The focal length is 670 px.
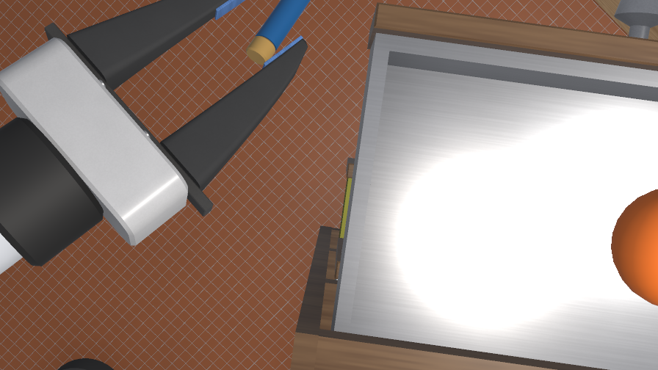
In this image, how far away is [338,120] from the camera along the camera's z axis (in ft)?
2.120

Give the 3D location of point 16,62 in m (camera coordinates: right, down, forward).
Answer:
(-0.152, -0.059, 0.324)

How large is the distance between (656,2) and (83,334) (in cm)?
58.3

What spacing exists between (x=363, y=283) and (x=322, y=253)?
0.321 feet

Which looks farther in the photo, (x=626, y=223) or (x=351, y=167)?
(x=351, y=167)

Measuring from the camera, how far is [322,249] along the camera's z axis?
0.536 metres

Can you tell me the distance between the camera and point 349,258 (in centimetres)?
34.7

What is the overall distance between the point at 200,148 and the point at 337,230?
0.314 metres

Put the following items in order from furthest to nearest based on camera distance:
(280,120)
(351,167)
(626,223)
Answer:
(280,120) → (351,167) → (626,223)

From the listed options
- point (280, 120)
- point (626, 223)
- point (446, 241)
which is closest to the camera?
point (626, 223)

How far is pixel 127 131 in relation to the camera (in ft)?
1.064

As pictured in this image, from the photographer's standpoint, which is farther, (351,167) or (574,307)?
(351,167)

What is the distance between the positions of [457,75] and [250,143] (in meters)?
0.286

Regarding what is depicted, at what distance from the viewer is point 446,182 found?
41.7cm

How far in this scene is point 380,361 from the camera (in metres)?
0.320

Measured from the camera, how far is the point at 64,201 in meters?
0.311

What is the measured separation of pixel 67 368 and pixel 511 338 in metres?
0.436

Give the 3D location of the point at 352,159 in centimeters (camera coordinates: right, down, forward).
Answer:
(2.2, -2.3, 60.7)

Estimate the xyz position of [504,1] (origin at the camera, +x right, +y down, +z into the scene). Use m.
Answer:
(0.166, -0.174, 0.632)

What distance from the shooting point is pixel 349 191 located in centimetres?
56.2

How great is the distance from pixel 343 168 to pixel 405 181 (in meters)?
0.235

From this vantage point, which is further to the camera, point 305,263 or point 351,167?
point 305,263

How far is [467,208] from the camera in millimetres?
419
